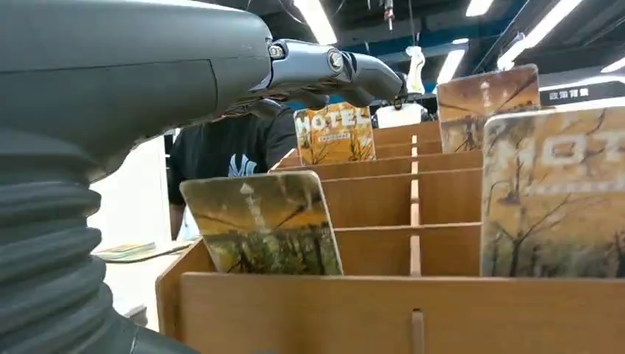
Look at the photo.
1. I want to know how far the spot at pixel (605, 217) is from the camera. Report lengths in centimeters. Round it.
about 8 centimeters
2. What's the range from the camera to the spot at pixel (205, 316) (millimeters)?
about 118 millimeters
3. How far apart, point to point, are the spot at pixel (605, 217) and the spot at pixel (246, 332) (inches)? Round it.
about 5 inches
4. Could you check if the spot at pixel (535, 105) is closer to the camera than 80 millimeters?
no
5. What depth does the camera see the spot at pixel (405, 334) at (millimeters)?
about 97 millimeters
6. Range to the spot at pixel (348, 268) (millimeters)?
about 127 millimeters
